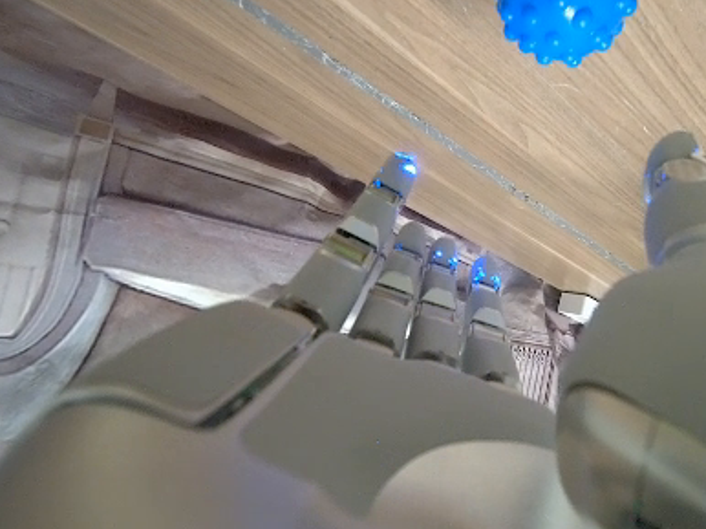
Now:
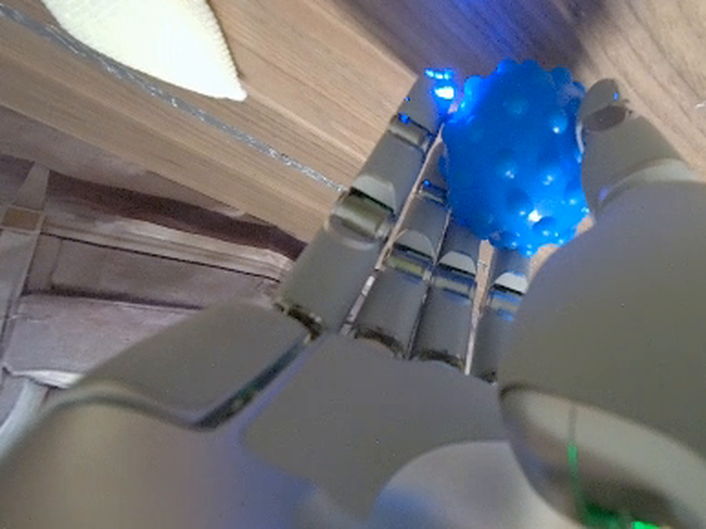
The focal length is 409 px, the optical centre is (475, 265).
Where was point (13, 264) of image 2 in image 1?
[91, 168]
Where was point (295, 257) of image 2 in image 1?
[331, 191]
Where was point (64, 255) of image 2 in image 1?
[133, 164]
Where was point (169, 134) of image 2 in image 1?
[229, 45]
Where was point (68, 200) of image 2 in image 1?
[133, 116]
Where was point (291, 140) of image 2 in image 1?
[345, 39]
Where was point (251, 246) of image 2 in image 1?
[293, 173]
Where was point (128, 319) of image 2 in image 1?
[187, 228]
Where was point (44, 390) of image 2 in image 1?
[116, 288]
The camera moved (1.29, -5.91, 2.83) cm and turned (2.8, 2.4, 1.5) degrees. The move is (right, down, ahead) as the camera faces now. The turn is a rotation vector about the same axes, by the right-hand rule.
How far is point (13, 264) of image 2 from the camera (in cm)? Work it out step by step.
Match in image 1: (91, 168)
Lens distortion: small, but non-square pixels can throw off triangulation
Estimated depth: about 36.9 cm
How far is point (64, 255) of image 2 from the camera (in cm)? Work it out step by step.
Match in image 1: (133, 164)
Lens distortion: small, but non-square pixels can throw off triangulation
Estimated depth: about 39.5 cm
